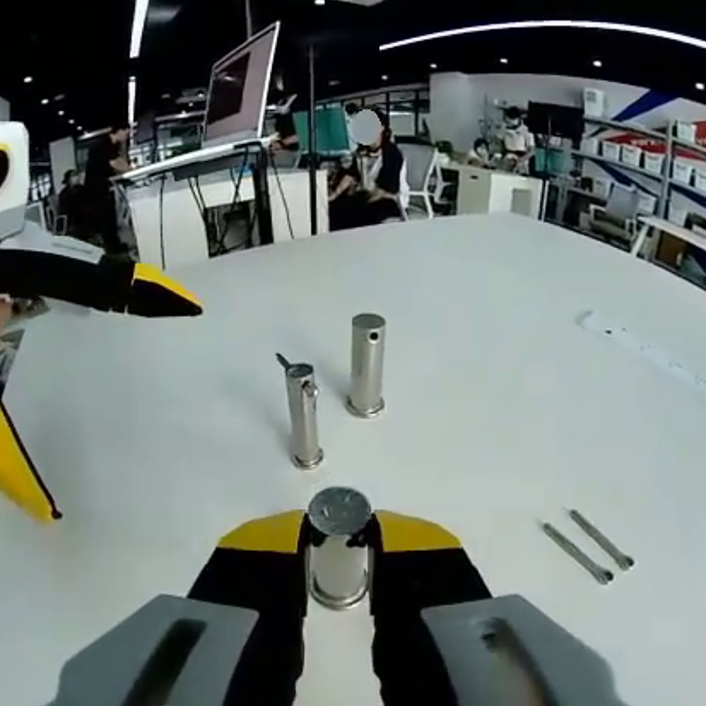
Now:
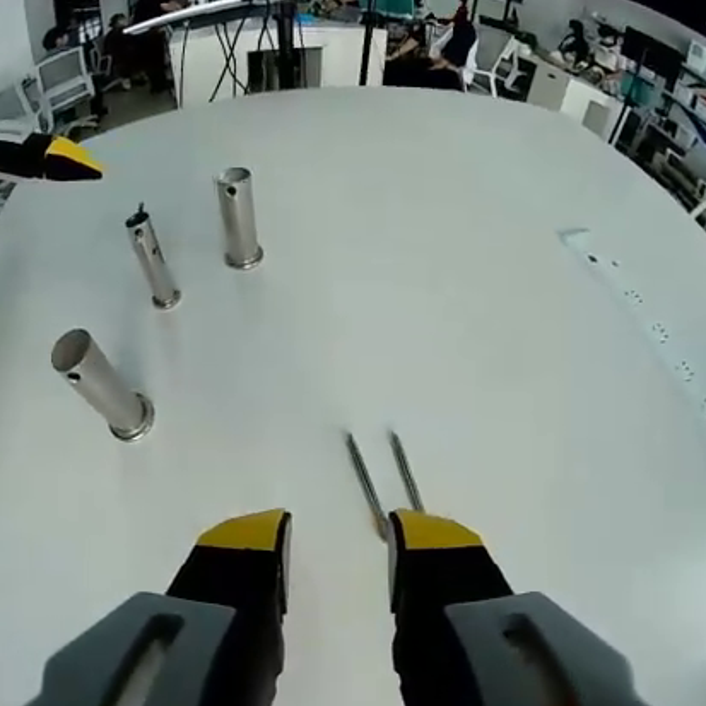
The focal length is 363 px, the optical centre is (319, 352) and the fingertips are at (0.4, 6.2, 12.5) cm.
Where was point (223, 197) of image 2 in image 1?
[359, 343]
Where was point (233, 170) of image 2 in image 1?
[362, 316]
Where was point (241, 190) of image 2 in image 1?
[380, 336]
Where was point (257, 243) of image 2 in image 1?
[379, 391]
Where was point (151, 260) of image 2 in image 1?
[307, 417]
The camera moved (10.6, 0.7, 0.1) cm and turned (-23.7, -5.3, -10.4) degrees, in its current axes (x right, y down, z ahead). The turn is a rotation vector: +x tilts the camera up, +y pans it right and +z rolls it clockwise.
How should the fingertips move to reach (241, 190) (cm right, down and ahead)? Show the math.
Same point in image 1: (380, 336)
Lens distortion: large, but it has little effect on this depth
With the camera's turn undone = (380, 336) rotated by (23.7, 5.3, 10.4) degrees = (441, 189)
Parallax in x = 441 − 241 = 200 px
Pixels from centre = 441 − 319 = 122 px
Depth = (focal length × move right − pixels from centre × move ahead) ÷ parallax = (363 × 10.6 − 122 × 0.1) ÷ 200 = (3847.8 − 12.2) ÷ 200 = 3835.6 ÷ 200 = 19.2 cm
Right of the camera ≈ -4.5 cm
Down from the camera ≈ -9.4 cm
Offset = (right, down, depth) − fingertips = (-4.5, -9.4, 19.2) − (0.4, 6.2, 12.5) = (-4.9, -15.6, 6.7) cm
Would closing now pinch that exact spot? no
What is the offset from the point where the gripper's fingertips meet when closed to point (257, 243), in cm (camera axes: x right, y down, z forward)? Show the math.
Same point in image 1: (379, 391)
Lens distortion: small
With the camera's turn undone = (379, 391) rotated by (23.7, 5.3, 10.4) degrees = (423, 251)
Parallax in x = 423 − 257 = 166 px
Pixels from centre = 423 − 319 = 104 px
Depth = (focal length × move right − pixels from centre × move ahead) ÷ parallax = (363 × 10.6 − 104 × 0.1) ÷ 166 = (3847.8 − 10.4) ÷ 166 = 3837.4 ÷ 166 = 23.1 cm
Right of the camera ≈ -4.1 cm
Down from the camera ≈ -7.3 cm
Offset = (right, down, depth) − fingertips = (-4.1, -7.3, 23.1) − (0.4, 6.2, 12.5) = (-4.5, -13.5, 10.6) cm
Would closing now pinch that exact spot? no
